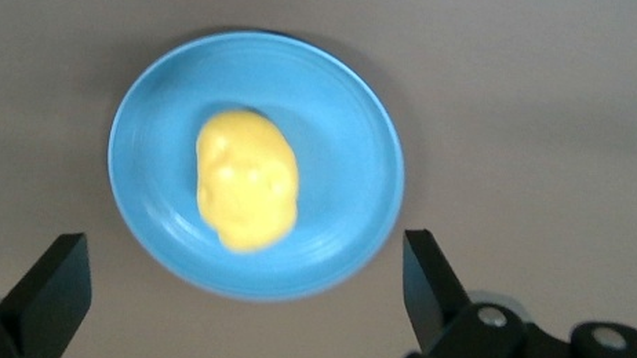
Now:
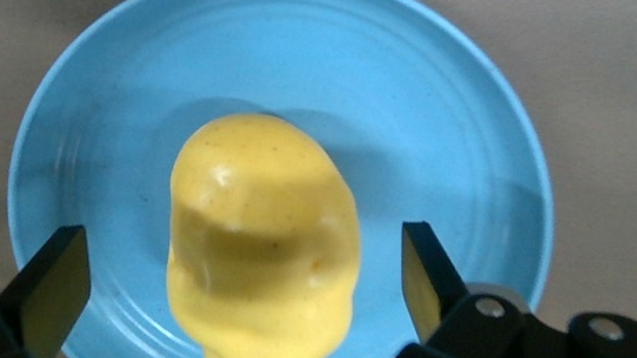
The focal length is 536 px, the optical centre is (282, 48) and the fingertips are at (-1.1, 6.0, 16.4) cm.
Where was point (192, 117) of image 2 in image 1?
[206, 111]
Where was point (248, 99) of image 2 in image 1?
[237, 100]
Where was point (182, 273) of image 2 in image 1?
[204, 194]
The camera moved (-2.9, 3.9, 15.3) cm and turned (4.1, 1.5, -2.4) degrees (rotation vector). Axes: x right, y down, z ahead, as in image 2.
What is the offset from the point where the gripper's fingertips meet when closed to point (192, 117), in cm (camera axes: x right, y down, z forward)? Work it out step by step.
In image 1: (206, 111)
Lens distortion: small
Corrected for the turn = (206, 111) rotated by (-4.1, -1.5, 2.4) degrees = (187, 147)
Parallax in y = 147 - 117 = 30 px
Pixels from centre = 147 - 48 = 99 px
Depth = (focal length * move down - pixels from centre * move ahead) / parallax = (536 * 3.9 - 99 * 15.3) / 30 = (2090.4 - 1514.7) / 30 = 575.7 / 30 = 19.2 cm
Right of the camera = (x - centre x) * depth / focal length = (192 - 282) * 19.2 / 536 = -3.2 cm
Down from the camera = (y - centre y) * depth / focal length = (117 - 48) * 19.2 / 536 = 2.5 cm
Offset = (right, down, depth) - fingertips = (-3.2, 2.5, 19.2) - (-1.1, 6.0, 16.4) = (-2.1, -3.5, 2.8) cm
If I closed now, would that point be between the fingertips? no
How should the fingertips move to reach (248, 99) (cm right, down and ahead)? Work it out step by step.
In image 1: (237, 100)
Lens distortion: small
Corrected for the turn = (237, 100) rotated by (-4.1, -1.5, 2.4) degrees = (219, 137)
Parallax in y = 137 - 99 = 38 px
Pixels from centre = 137 - 48 = 89 px
Depth = (focal length * move down - pixels from centre * move ahead) / parallax = (536 * 3.9 - 89 * 15.3) / 38 = (2090.4 - 1361.7) / 38 = 728.7 / 38 = 19.2 cm
Right of the camera = (x - centre x) * depth / focal length = (248 - 282) * 19.2 / 536 = -1.2 cm
Down from the camera = (y - centre y) * depth / focal length = (99 - 48) * 19.2 / 536 = 1.8 cm
Offset = (right, down, depth) - fingertips = (-1.2, 1.8, 19.2) - (-1.1, 6.0, 16.4) = (-0.1, -4.2, 2.8) cm
If I closed now, would that point be between the fingertips? no
